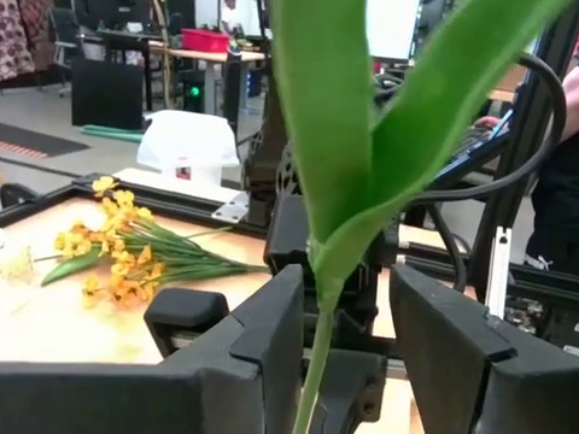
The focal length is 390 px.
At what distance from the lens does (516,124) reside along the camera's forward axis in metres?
0.493

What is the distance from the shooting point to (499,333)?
0.065m

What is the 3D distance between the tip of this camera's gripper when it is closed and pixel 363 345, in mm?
98

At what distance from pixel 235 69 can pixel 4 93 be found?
3799mm

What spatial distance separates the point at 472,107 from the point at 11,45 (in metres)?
6.380

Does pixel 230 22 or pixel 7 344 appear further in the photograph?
pixel 230 22

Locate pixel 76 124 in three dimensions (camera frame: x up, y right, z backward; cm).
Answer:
(91.7, -211.2, -399.1)

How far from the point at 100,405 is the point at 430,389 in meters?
0.067

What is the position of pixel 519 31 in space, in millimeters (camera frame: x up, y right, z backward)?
(30, 37, -61)

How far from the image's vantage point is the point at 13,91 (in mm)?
5410

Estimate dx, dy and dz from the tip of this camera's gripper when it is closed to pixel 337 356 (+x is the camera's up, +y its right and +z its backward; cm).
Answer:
(-4.6, 0.6, -7.4)

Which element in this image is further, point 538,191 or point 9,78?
point 9,78

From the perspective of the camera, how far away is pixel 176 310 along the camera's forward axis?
0.205 metres

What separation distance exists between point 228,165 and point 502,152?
2.090 meters

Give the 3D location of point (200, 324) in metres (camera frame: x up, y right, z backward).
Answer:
(-0.055, -0.045, -0.201)

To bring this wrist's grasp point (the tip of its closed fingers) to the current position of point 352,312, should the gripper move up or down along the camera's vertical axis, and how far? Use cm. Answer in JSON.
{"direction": "down", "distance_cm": 2.9}

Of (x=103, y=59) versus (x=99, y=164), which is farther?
(x=103, y=59)

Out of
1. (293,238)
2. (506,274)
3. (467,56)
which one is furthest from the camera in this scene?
(506,274)

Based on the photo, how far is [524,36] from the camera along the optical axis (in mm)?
62

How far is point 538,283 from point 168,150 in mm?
2174

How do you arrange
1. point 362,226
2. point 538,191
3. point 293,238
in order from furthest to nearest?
point 538,191 > point 293,238 > point 362,226

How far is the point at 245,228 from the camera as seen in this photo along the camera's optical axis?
677 millimetres

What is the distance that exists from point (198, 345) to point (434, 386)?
49mm

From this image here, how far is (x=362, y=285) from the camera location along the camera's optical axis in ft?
0.656

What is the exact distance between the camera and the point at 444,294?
8.3cm

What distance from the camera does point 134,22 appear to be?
4.018 meters

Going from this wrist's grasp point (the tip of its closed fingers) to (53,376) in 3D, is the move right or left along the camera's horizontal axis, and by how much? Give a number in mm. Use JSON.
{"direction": "left", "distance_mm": 38}
